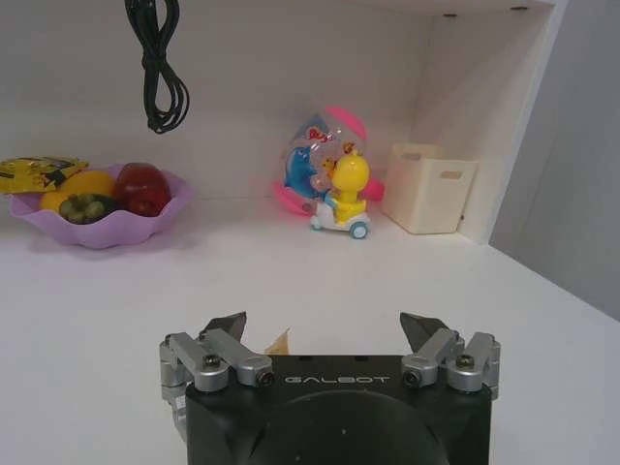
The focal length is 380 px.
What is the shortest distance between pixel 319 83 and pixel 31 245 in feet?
1.57

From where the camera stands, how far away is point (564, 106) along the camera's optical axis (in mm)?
814

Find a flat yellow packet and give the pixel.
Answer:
(282,339)

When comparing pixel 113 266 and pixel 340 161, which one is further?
pixel 340 161

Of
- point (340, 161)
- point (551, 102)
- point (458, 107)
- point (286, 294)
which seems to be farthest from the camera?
point (551, 102)

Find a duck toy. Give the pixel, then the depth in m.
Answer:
(351, 177), 0.529 m

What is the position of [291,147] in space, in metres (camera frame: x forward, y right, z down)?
(0.589, -0.023, -0.137)

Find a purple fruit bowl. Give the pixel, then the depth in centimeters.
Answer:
[98, 208], 43.6 centimeters

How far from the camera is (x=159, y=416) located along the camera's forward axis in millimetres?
260

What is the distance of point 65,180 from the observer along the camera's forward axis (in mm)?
482

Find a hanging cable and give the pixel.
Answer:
(155, 68)

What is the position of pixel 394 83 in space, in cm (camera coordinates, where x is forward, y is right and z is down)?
(68.3, 16.1, -27.5)

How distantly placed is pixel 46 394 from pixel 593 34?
41.33 inches

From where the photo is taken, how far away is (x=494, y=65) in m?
0.54

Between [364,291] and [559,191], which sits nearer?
[364,291]

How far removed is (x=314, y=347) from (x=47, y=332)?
22.9cm

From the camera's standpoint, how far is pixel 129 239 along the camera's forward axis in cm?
45.9

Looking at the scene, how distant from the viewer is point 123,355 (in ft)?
1.01

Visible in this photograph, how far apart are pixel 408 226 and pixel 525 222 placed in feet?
1.62

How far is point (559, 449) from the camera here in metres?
0.27

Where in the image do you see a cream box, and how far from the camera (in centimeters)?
(430,187), 56.4 centimeters

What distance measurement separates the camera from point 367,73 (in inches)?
25.86
